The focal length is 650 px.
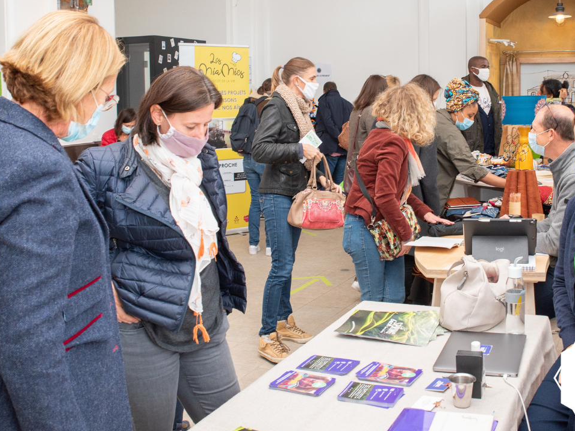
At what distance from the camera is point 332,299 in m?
5.22

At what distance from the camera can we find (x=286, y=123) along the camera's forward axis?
3656 mm

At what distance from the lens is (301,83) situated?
145 inches

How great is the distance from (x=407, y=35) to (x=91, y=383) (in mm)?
8656

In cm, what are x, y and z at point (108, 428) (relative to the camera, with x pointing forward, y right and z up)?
(129, -36, -43)

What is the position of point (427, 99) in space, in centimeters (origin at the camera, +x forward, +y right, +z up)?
(345, 74, 62)

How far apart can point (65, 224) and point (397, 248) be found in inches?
93.1

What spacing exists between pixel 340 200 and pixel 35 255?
269 centimetres

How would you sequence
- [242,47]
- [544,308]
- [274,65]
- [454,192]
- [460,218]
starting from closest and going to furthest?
[544,308] → [460,218] → [454,192] → [242,47] → [274,65]

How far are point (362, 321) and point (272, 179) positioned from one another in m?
1.55

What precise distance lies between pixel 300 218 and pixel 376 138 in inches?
24.8

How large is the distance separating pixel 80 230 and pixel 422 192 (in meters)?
3.13

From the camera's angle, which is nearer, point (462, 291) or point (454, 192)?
point (462, 291)

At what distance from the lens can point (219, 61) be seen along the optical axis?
24.0 ft

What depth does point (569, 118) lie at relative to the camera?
134 inches

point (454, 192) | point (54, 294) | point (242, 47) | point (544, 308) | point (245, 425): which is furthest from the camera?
point (242, 47)

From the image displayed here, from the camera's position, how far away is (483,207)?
15.0 feet

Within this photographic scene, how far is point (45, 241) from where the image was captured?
109cm

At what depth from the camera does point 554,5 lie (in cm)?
898

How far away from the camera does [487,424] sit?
1.50 m

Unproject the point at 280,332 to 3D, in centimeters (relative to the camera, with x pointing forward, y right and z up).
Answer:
(413, -5, -75)

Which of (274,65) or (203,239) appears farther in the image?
(274,65)

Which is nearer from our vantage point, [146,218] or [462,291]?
[146,218]
